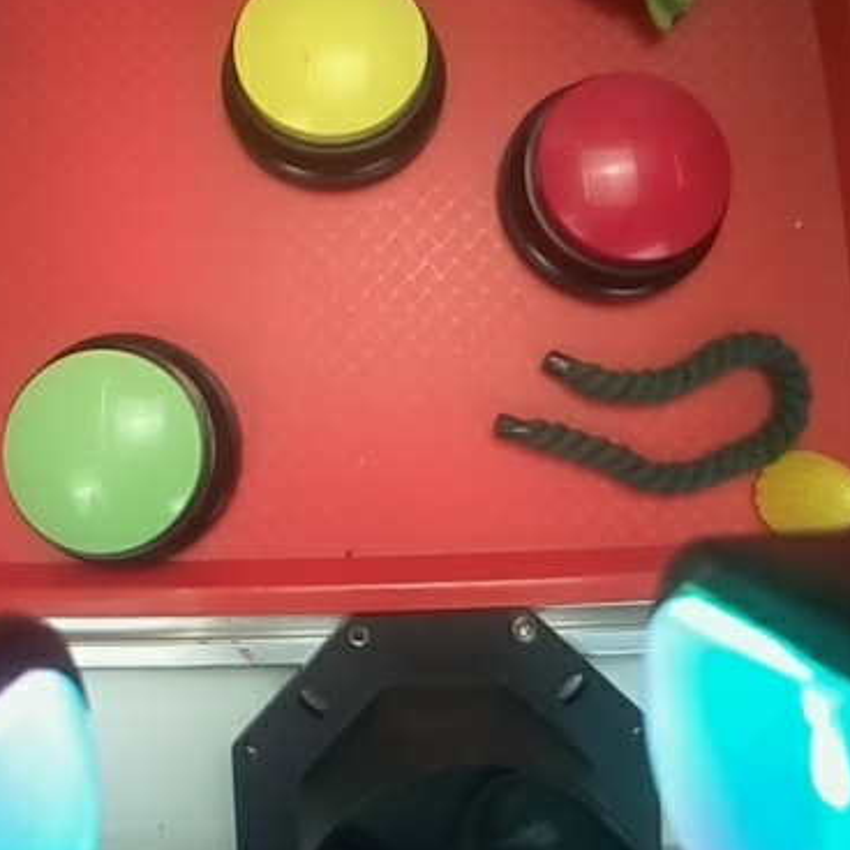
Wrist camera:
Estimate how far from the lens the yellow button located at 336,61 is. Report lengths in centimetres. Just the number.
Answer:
26.8
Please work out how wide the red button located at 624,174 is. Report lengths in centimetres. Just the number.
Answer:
7.3
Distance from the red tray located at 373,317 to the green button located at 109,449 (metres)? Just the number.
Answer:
0.107
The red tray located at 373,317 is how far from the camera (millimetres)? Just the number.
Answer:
290
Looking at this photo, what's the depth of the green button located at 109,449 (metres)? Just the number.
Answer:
0.239
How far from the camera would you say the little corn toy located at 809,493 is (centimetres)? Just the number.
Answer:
26.8
